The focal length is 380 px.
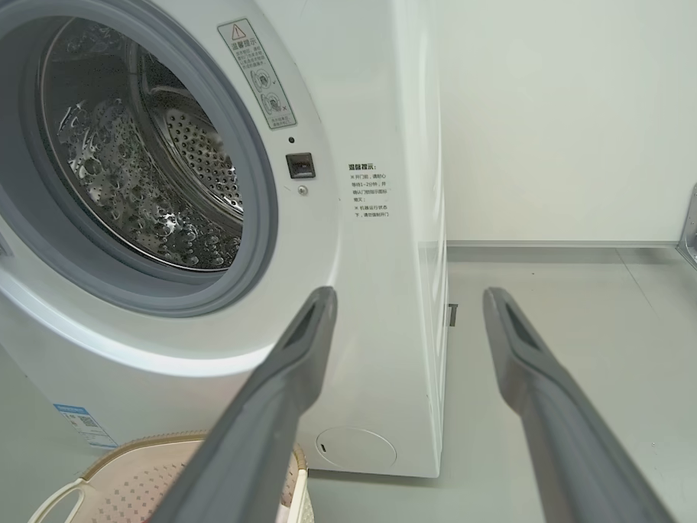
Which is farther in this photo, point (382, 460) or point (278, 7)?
point (382, 460)

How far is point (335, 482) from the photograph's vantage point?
1.788 feet

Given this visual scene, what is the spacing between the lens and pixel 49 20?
0.39 metres

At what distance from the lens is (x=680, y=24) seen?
640 millimetres

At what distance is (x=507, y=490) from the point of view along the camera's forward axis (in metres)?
0.47

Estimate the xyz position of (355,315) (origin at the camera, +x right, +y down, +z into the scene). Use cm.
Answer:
(0.6, 5.3, 37.0)

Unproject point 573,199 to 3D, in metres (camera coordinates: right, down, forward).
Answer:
(0.531, -0.149, 0.845)

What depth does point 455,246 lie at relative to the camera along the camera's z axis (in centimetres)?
108.5

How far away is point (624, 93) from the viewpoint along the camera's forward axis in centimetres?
71.9

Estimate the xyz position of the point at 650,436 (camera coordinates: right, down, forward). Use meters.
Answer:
(0.461, 0.266, 0.496)

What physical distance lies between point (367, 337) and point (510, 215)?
0.68 m

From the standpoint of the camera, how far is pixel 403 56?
0.879 feet

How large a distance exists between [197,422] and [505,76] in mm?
842

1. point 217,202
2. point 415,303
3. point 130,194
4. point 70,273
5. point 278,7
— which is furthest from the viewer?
point 217,202

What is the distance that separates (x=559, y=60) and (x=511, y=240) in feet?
1.33

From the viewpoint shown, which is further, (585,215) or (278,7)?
(585,215)

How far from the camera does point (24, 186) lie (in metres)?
0.45

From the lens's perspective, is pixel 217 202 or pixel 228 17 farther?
pixel 217 202

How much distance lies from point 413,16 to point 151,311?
15.89 inches

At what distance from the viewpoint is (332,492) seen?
53.2 centimetres

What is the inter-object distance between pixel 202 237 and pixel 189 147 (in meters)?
0.19

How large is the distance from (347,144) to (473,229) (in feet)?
2.39

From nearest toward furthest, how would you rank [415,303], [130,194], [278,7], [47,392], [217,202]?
[278,7] < [415,303] < [47,392] < [130,194] < [217,202]
